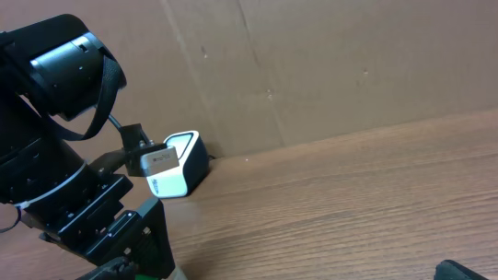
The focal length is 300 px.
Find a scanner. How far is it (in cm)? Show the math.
Pixel: (196, 167)
Endpoints: (166, 197), (197, 132)
Span in pixels = sqrt((197 - 166)^2 + (197 - 132)^2) = 72 px
True span: about 14.2 cm
Depth = focal length * true span / span in pixels = 300 * 14.2 / 72 = 59.2 cm
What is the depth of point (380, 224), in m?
0.360
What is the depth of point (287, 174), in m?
0.535
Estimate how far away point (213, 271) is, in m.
0.367
